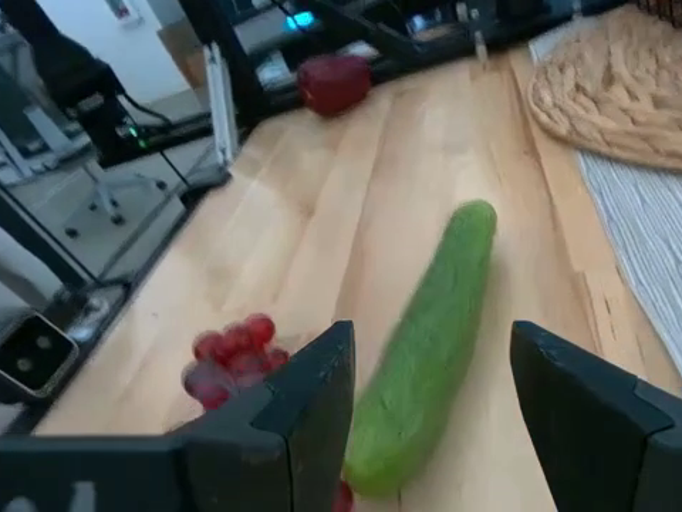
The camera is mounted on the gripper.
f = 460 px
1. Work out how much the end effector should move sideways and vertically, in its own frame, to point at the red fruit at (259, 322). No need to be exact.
8 centimetres left; 6 centimetres down
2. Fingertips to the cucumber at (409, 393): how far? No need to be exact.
roughly 8 centimetres
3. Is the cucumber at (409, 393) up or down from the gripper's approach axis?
down
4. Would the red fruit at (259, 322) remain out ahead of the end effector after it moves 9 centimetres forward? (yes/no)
yes
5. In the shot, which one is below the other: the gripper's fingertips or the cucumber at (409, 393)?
the cucumber at (409, 393)
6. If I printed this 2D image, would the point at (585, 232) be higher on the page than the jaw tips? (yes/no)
yes
